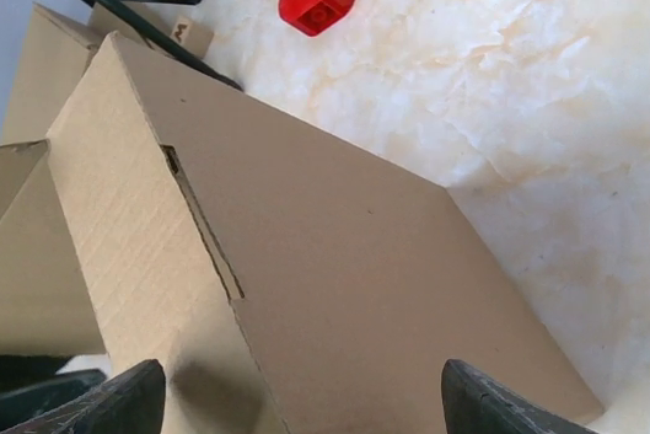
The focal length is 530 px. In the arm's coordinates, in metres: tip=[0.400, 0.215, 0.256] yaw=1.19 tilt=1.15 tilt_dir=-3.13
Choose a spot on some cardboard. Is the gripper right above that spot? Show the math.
Cardboard: at (192, 235)
Where the gripper would land: (303, 370)
Error right in the picture ≈ -0.022 m
Error up in the picture ≈ 0.037 m
Picture right, in the arm's axes = (cos(yaw), sin(yaw)) = (cos(1.19), sin(1.19)) = (0.372, 0.928)
Picture up, in the arm's axes = (-sin(yaw), cos(yaw)) = (-0.928, 0.372)
Move = error right × picture right + error up × picture up = -0.022 × (0.372, 0.928) + 0.037 × (-0.928, 0.372) = (-0.043, -0.007) m
Goal = tip + move = (0.400, 0.215) + (-0.043, -0.007) = (0.357, 0.208) m
Length of the move = √((-0.043)² + (-0.007)²) = 0.044 m
Lined up (within 0.02 m)? 0.044 ≥ 0.02, so no
